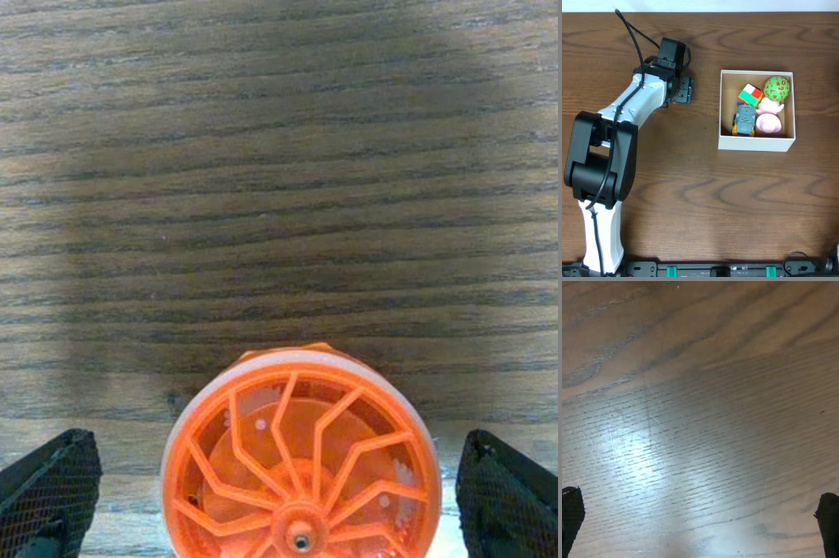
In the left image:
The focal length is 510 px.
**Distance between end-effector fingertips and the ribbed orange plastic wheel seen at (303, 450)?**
0.9cm

